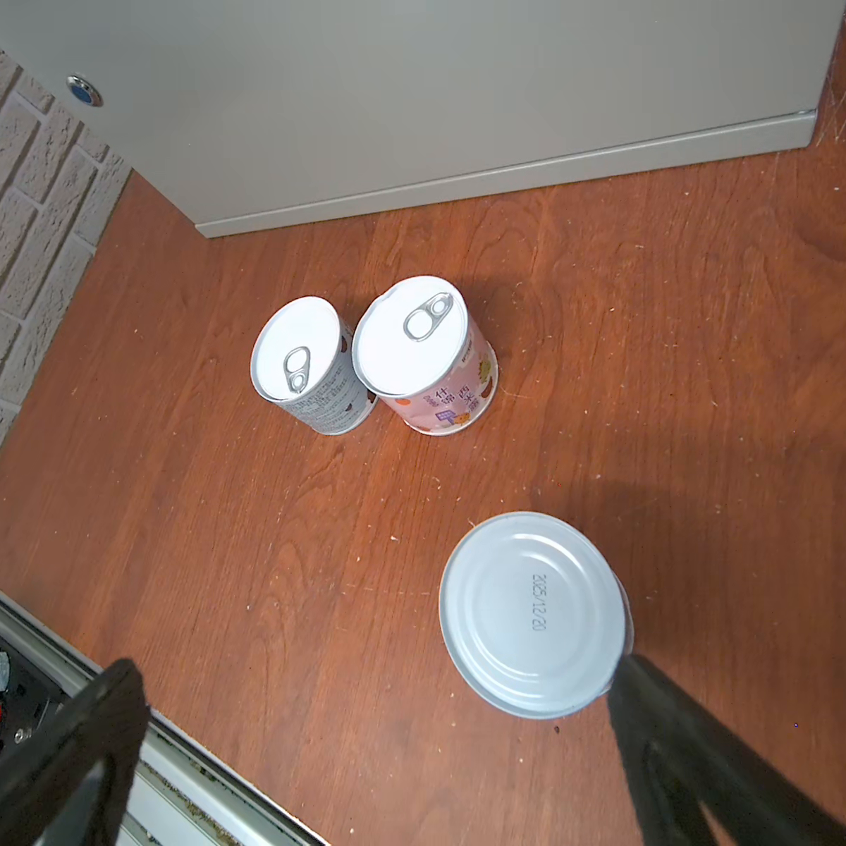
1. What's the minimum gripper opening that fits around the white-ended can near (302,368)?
Just about 6.5 cm.
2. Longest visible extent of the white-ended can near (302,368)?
That's around 9.5 cm.
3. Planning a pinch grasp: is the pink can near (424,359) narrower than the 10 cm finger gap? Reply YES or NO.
YES
